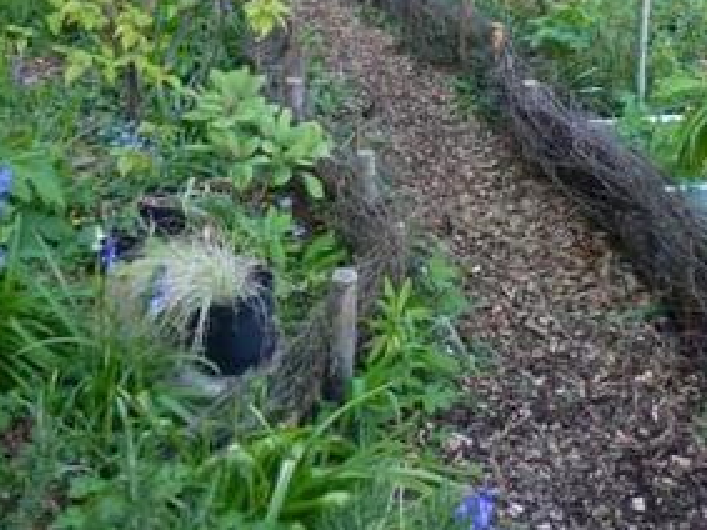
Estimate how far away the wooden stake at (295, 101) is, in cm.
402.3
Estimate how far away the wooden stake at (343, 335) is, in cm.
270.1
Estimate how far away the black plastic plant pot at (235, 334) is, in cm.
271.5
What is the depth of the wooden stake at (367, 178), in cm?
341.0
